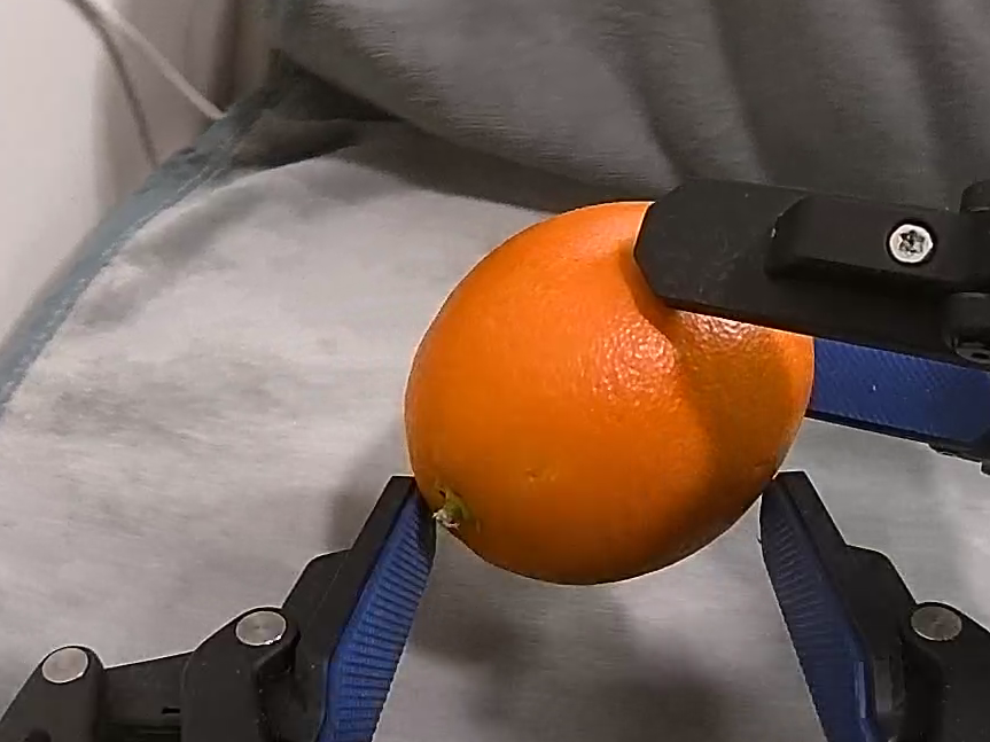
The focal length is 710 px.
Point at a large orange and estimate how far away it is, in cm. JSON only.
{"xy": [590, 431], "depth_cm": 9.5}
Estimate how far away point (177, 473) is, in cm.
14.5
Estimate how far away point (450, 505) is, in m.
0.102
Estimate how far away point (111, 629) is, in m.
0.113
